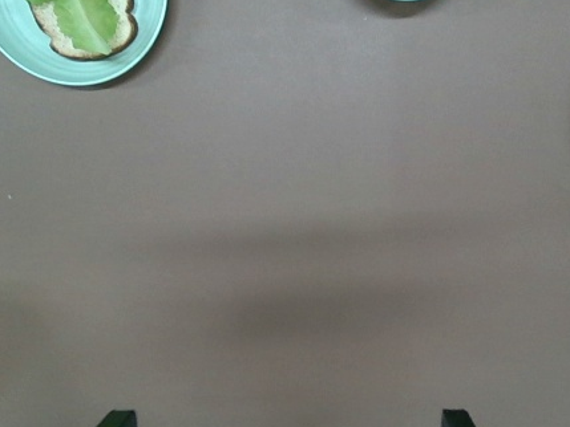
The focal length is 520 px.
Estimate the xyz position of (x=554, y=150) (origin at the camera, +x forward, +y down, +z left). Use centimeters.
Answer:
(56.0, -7.1, -30.4)

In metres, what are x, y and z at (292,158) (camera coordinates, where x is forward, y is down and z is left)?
(0.579, -0.061, -0.010)

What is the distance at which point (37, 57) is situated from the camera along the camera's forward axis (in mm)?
562

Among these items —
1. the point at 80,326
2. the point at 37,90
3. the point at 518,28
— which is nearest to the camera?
the point at 518,28

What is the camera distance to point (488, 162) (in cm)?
56.6

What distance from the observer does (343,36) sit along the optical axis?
1.816 ft

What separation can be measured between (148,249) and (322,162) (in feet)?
0.738

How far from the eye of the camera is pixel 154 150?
1.927ft

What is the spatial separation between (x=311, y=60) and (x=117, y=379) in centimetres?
44.5

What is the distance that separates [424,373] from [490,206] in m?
0.218

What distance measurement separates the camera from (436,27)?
21.49 inches

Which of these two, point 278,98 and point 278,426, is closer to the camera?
point 278,98

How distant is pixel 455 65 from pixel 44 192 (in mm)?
480

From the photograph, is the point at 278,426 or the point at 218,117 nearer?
the point at 218,117

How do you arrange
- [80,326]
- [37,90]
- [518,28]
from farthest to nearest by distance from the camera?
[80,326], [37,90], [518,28]

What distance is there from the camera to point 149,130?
1.915 feet

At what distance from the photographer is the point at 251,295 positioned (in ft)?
1.998

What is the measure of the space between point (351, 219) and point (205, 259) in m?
0.175

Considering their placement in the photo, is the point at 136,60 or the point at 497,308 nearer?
the point at 136,60

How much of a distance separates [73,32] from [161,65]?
8.9 centimetres

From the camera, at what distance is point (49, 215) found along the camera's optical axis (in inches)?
23.90

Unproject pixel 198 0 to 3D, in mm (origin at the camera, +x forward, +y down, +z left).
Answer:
(557, -225, 90)

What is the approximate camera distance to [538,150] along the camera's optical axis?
56.1cm
